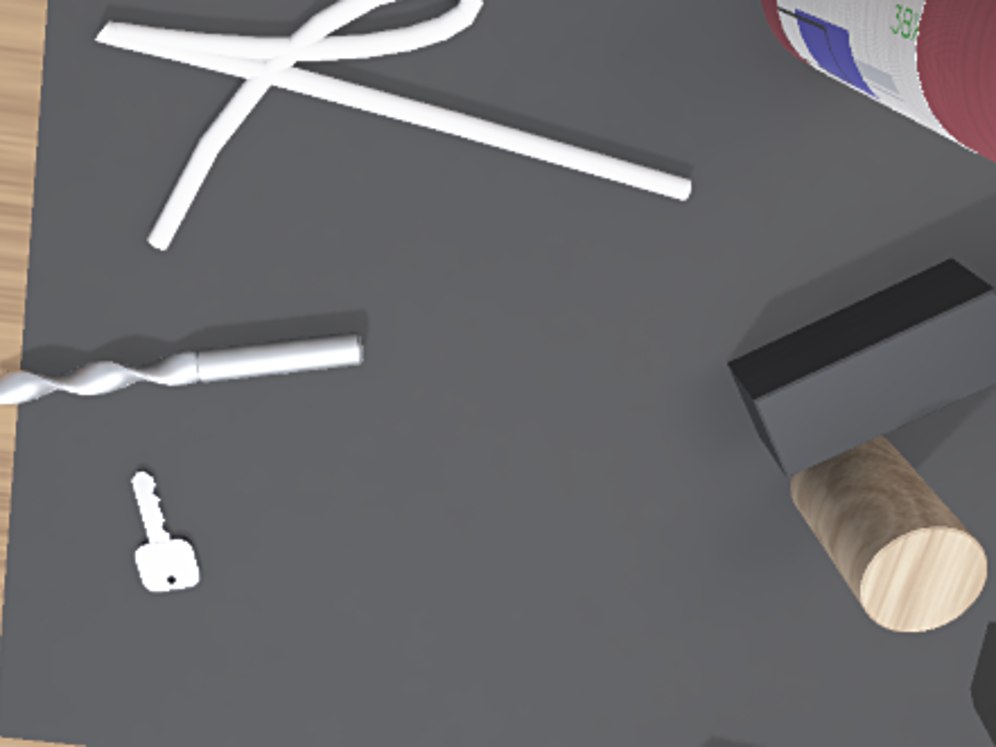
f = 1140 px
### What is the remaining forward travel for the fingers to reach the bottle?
approximately 15.4 centimeters

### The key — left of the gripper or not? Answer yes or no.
yes

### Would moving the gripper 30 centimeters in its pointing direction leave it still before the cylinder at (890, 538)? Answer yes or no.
no

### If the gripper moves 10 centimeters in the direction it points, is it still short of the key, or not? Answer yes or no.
yes

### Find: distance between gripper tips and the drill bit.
approximately 28.7 centimeters

